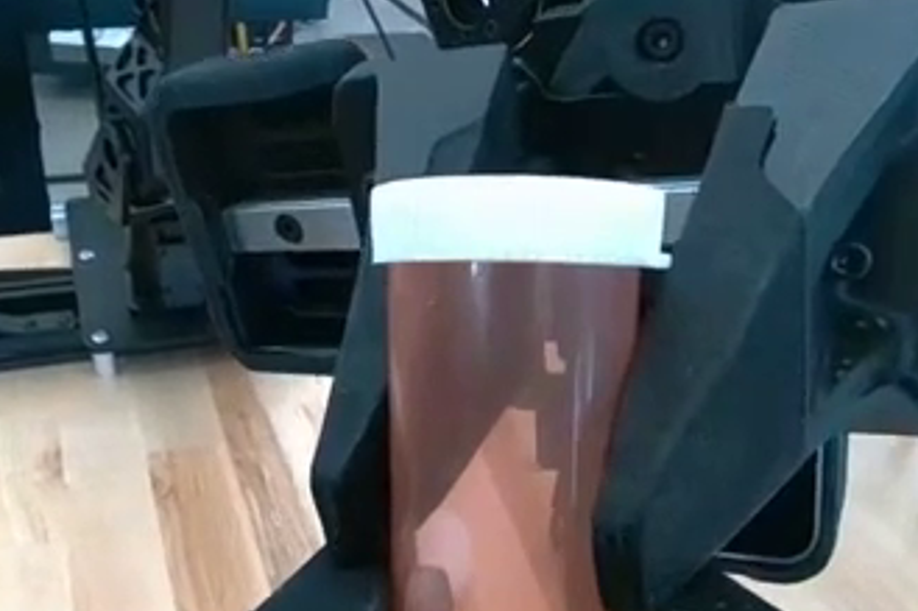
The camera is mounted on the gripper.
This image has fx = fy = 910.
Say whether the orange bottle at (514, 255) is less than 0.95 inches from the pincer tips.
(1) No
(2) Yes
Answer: 1
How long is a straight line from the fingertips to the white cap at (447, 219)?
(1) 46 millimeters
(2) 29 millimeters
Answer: 1
